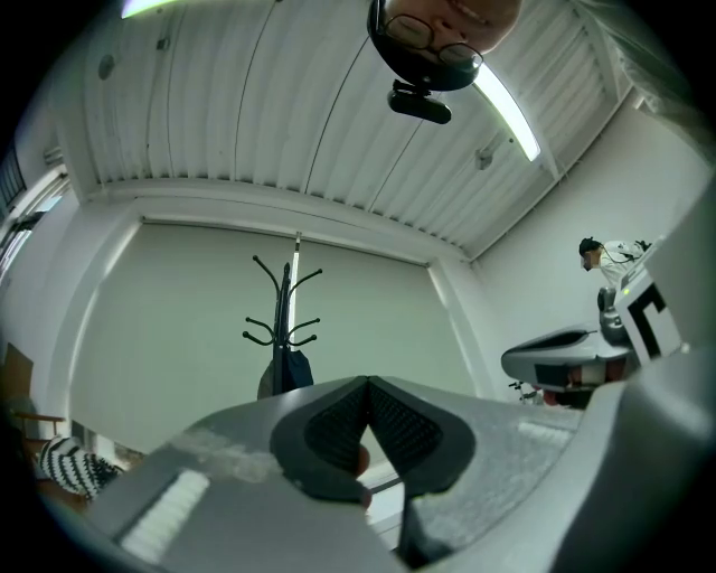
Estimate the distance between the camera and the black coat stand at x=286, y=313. ~0.60m.
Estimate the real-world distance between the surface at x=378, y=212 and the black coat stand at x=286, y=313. ~1.58m.
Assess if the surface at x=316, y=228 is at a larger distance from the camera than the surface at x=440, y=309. No.
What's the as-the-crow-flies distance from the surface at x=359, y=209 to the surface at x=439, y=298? ~1.37m.
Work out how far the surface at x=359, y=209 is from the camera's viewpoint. ~1.70m.
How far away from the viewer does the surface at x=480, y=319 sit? ~1.73m.
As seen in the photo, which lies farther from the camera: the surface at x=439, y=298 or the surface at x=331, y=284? The surface at x=439, y=298.
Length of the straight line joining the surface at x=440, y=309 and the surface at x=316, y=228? ~1.58m.
